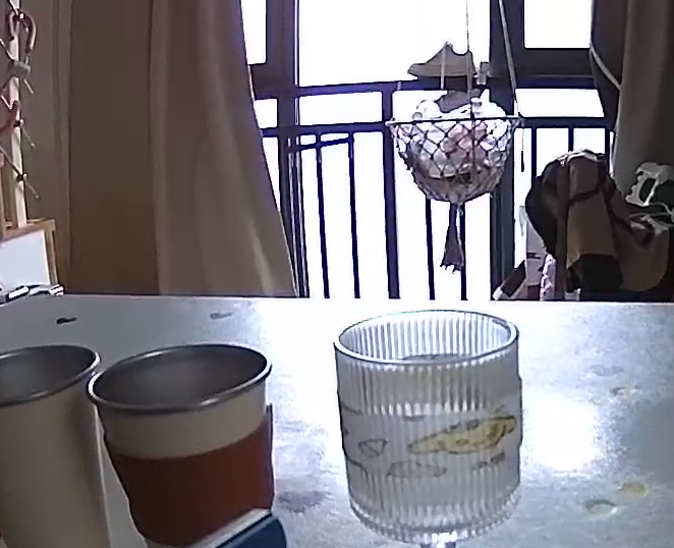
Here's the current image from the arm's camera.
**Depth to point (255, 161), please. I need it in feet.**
9.4 ft

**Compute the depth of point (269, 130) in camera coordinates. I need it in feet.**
9.7 ft

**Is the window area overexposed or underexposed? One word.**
Overexposed

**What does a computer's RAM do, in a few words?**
Temporarily holds data in use

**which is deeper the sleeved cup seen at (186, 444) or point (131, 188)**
point (131, 188)

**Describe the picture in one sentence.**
Two metal-rimmed cups and a ribbed clear glass stand on a shiny table, with a hanging net basket, curtains and a bright railed window behind them.

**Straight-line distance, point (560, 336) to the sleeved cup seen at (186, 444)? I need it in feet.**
1.5 ft

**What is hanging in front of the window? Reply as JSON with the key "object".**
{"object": "net basket"}

